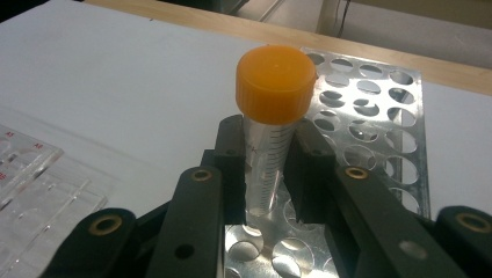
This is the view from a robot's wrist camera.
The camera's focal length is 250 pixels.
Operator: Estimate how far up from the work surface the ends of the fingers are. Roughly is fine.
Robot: 11 cm.
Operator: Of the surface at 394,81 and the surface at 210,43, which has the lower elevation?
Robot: The surface at 210,43.
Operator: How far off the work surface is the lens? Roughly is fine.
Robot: 20 cm.
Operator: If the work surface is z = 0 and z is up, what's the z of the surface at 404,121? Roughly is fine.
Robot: 7 cm.
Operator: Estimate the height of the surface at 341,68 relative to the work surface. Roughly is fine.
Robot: 7 cm.
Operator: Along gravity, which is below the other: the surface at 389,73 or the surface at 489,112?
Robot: The surface at 489,112.
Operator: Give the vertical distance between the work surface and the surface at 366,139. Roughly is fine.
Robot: 7 cm.
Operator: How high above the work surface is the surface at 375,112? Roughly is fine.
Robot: 7 cm.
